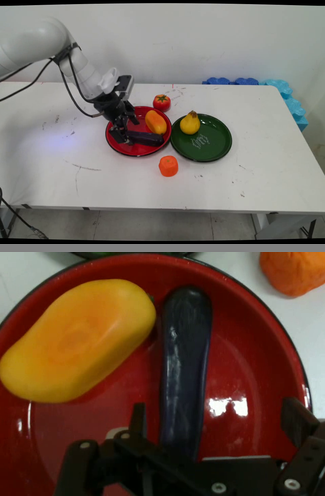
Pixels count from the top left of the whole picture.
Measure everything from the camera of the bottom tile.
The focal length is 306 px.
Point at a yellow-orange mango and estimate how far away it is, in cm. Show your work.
Location: (76, 343)
Opposite edges: (21, 398), (135, 284)
Span in pixels = sqrt((135 - 21)^2 + (398 - 284)^2) = 161 px
Real span ≈ 11.0 cm
Distance from the camera = focal length * real span / span in pixels = 306 * 11.0 / 161 = 20.9 cm
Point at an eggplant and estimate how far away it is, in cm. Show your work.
Location: (185, 354)
Opposite edges: (162, 372), (205, 373)
Span in pixels = sqrt((205 - 162)^2 + (373 - 372)^2) = 43 px
Real span ≈ 3.2 cm
Distance from the camera = focal length * real span / span in pixels = 306 * 3.2 / 43 = 22.8 cm
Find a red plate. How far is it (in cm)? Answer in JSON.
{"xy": [254, 354], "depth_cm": 23.7}
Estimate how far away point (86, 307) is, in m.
0.201
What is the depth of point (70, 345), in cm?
19.8
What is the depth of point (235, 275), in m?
0.253
